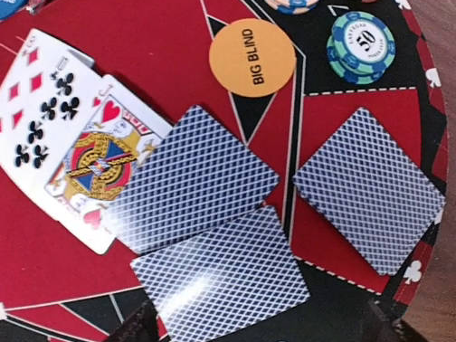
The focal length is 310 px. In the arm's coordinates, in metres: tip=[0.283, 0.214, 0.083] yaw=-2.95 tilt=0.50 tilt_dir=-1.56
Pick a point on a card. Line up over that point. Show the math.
Card: pixel (223, 280)
Where the gripper would land: (249, 268)
Error right in the image ≈ -0.014 m
Error up in the image ≈ -0.006 m
Image right, in the arm's axes = (cos(yaw), sin(yaw)) = (cos(-2.95), sin(-2.95)) = (-0.982, -0.190)
Image up, in the arm's axes = (-sin(yaw), cos(yaw)) = (0.190, -0.982)
Move = error right · image right + error up · image up = -0.014 · (-0.982, -0.190) + (-0.006) · (0.190, -0.982) = (0.013, 0.009) m
Goal = tip + move = (0.283, 0.214) + (0.013, 0.009) = (0.296, 0.223) m
Distance to move = √(0.013² + 0.009²) = 0.016 m
Lined up before moving (within 0.02 m)? 0.016 < 0.02, so yes
